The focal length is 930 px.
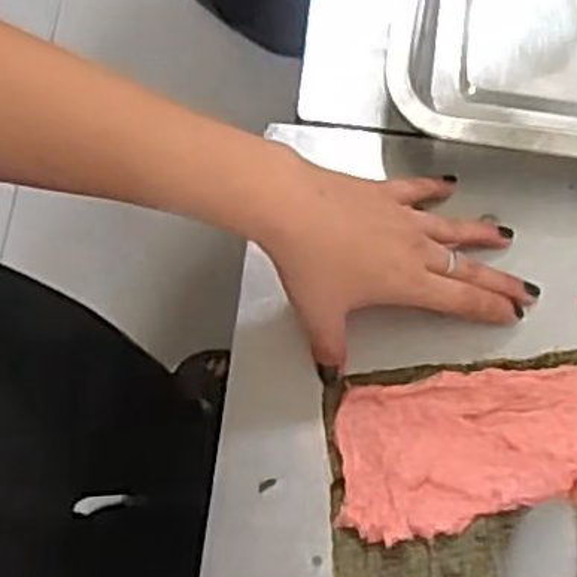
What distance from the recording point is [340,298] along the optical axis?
47.1 centimetres

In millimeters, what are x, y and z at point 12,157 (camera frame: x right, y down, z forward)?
(-113, -55, 386)

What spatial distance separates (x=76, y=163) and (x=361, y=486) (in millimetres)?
229

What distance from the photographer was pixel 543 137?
1.619 ft

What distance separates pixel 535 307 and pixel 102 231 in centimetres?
88.2

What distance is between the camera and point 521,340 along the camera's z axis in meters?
0.52

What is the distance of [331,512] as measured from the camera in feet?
1.66

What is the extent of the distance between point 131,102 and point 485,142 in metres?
0.20

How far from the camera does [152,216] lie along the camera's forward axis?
4.258 feet

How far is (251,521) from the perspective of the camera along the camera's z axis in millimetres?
510

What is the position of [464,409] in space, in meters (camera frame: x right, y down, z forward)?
(0.097, 0.065, 0.511)

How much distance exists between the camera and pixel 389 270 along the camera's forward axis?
18.21 inches

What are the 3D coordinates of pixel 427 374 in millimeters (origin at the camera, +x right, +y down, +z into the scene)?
(77, 47, 517)

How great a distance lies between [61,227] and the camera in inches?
51.38

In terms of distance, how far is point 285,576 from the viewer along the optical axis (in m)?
0.51
